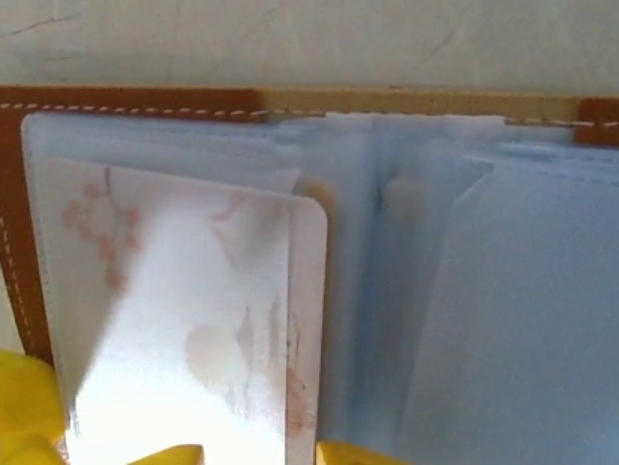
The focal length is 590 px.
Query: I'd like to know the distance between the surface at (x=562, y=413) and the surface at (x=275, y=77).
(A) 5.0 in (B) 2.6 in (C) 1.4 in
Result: B
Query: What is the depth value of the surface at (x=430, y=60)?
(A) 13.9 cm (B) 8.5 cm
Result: B
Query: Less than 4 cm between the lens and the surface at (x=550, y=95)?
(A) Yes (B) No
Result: B
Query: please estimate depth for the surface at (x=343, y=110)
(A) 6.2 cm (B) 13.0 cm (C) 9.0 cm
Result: C
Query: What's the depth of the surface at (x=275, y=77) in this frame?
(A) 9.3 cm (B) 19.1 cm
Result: A
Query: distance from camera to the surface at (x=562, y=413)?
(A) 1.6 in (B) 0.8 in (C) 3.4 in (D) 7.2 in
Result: C
